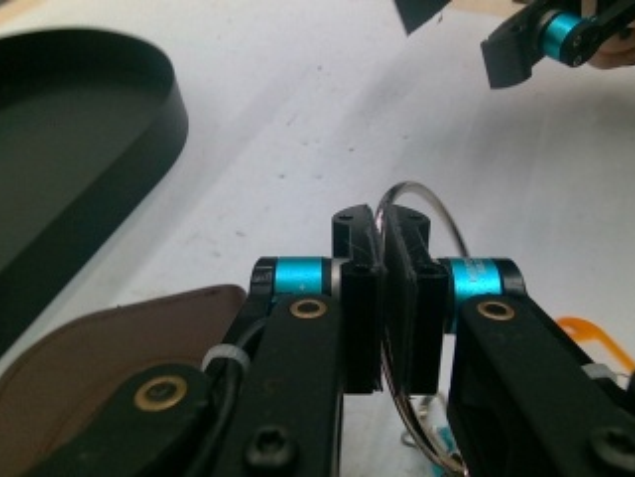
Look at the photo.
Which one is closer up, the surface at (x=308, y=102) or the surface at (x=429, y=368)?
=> The surface at (x=429, y=368).
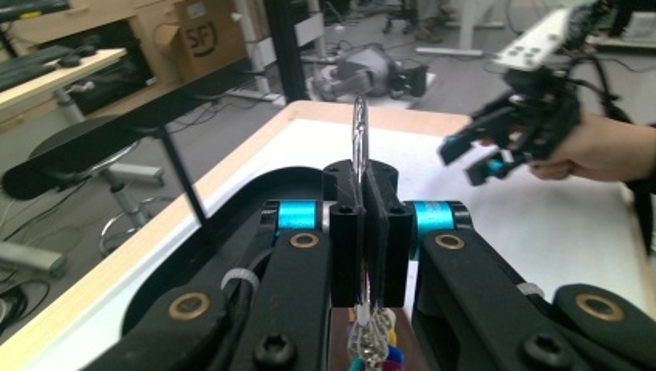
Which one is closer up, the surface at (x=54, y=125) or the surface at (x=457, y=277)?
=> The surface at (x=457, y=277).
